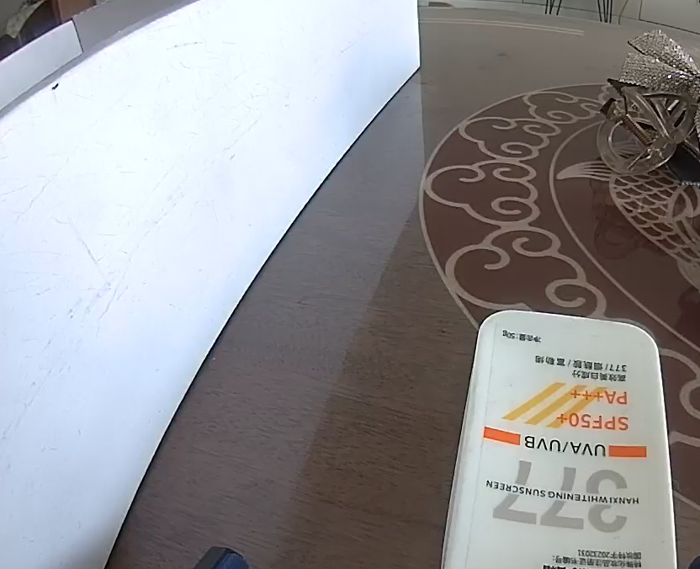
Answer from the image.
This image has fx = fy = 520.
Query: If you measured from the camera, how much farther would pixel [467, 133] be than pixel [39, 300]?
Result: My estimate is 0.154 meters.
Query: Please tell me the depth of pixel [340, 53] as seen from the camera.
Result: 0.231 meters.
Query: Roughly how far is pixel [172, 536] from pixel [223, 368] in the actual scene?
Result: The distance is about 0.057 meters.
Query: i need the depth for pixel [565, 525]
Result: It's 0.088 meters away.
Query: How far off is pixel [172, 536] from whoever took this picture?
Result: 0.123 meters or so.
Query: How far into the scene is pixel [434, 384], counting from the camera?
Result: Somewhere near 0.143 meters.
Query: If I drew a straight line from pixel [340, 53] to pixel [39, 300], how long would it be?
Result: They're about 0.179 meters apart.
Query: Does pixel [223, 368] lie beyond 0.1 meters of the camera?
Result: yes
